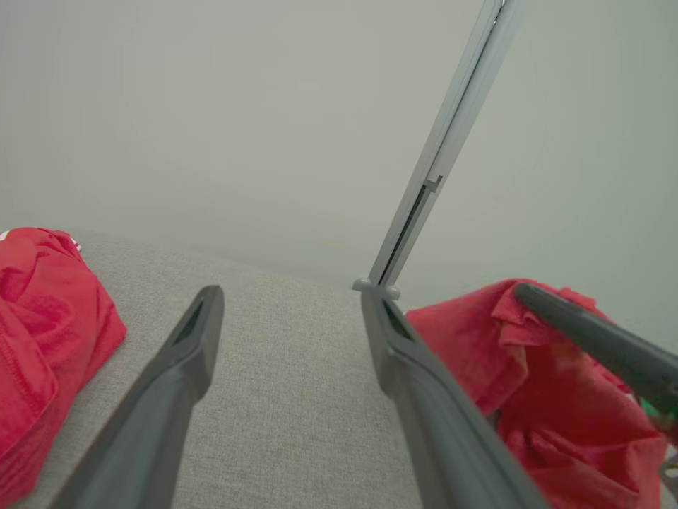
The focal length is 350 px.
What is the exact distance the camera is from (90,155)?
2.084 ft

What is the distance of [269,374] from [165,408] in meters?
0.211

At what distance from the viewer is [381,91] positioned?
64.5cm

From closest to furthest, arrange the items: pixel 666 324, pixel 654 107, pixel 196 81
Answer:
pixel 196 81
pixel 654 107
pixel 666 324

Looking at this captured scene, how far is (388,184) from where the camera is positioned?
71.9 cm

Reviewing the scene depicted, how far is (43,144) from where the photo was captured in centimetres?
61.7

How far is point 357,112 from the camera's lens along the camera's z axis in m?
0.656

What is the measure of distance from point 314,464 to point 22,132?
0.806m

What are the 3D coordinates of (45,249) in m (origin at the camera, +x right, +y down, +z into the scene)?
(-0.227, -0.005, 0.242)

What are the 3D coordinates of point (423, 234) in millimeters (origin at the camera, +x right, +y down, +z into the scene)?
(179, -42, 772)

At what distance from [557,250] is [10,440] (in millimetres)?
922

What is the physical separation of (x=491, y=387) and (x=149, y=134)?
2.250 ft

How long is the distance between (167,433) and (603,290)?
1024 millimetres

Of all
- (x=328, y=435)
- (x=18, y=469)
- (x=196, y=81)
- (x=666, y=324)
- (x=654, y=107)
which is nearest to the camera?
(x=18, y=469)

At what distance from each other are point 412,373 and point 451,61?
691 mm

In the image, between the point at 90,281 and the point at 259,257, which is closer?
the point at 90,281

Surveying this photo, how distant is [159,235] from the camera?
2.358ft

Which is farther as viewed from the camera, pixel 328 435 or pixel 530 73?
pixel 530 73

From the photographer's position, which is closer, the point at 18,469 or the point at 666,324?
the point at 18,469

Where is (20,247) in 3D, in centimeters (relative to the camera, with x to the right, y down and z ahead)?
(-22.1, -0.5, 21.4)

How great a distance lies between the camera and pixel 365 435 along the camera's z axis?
0.241m

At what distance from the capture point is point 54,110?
594 millimetres

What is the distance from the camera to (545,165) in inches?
28.52
